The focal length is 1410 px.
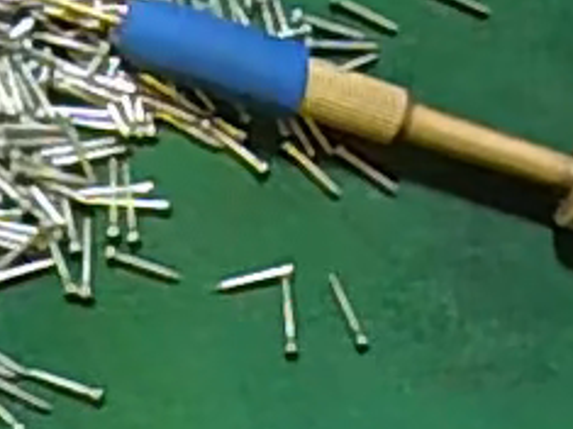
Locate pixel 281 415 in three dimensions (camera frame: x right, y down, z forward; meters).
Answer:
(-0.001, 0.031, 0.220)

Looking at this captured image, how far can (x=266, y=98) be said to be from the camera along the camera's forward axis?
214 mm

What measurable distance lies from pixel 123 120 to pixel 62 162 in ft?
0.037

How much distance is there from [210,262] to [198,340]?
0.012 meters

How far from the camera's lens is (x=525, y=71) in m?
0.233

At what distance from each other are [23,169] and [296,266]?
0.148 feet

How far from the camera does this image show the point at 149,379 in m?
0.218

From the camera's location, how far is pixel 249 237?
222mm

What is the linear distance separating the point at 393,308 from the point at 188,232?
0.035m

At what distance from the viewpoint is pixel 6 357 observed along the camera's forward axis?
8.43 inches

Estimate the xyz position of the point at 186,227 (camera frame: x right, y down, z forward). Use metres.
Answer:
(-0.016, 0.002, 0.221)

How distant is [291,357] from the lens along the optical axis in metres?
0.221

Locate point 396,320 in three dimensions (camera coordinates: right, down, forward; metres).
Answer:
(0.017, 0.017, 0.224)

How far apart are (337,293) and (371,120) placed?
2.8cm

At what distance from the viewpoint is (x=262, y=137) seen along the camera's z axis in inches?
8.80

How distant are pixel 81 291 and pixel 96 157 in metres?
0.021

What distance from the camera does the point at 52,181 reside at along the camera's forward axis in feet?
0.713

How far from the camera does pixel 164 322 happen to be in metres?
0.219
